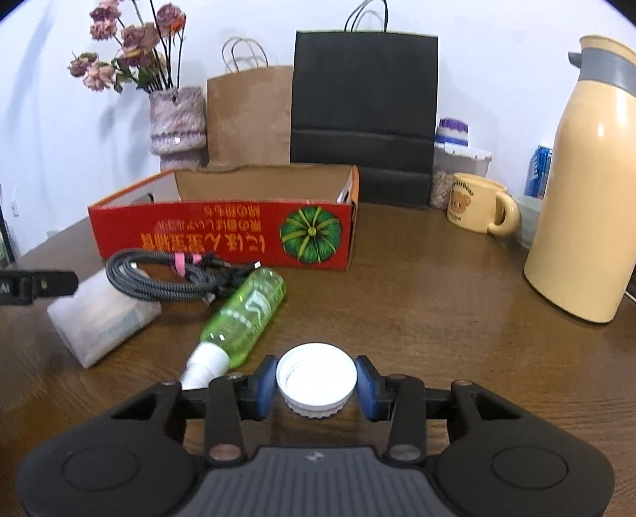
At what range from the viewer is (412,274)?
30.6 cm

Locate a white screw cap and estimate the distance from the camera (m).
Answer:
[316,370], 0.132 m

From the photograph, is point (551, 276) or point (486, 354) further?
point (551, 276)

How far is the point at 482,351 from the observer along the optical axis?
201 millimetres

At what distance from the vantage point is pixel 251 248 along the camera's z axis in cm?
30.4

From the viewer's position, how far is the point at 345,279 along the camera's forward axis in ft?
0.956

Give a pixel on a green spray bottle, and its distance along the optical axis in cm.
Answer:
[246,314], 19.2 cm

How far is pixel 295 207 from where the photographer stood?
27.8 centimetres

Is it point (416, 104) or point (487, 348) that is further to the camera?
point (416, 104)

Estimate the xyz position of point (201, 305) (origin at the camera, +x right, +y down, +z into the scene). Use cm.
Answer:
(-10.0, 3.9, 24.6)

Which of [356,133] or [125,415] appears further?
[356,133]

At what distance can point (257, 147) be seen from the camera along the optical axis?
0.583 metres

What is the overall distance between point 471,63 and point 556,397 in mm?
618

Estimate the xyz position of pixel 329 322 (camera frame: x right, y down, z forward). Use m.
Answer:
(0.009, 0.049, 0.232)

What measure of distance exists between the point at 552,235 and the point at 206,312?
0.348m

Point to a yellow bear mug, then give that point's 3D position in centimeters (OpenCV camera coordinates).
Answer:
(476, 207), at (24.3, -8.3, 42.2)

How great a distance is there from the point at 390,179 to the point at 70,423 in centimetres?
54.0

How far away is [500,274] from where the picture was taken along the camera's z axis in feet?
1.028

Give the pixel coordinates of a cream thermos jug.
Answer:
[591, 199]

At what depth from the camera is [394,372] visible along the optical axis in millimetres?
186

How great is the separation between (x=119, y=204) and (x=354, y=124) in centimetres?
39.6
